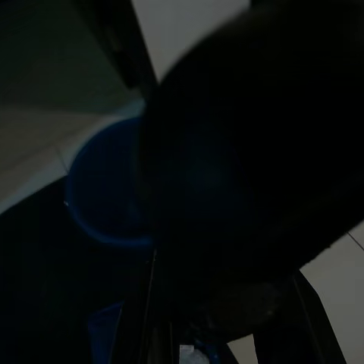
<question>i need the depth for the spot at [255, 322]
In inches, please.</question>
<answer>2.6 in</answer>
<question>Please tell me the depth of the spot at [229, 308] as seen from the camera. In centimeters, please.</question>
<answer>6.3 cm</answer>
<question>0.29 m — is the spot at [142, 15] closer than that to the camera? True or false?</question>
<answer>false</answer>
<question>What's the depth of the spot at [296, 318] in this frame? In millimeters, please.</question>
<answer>64 mm</answer>
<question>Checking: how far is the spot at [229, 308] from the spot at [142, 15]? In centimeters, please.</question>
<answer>77.9 cm</answer>
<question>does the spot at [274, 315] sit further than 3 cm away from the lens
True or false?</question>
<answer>true</answer>
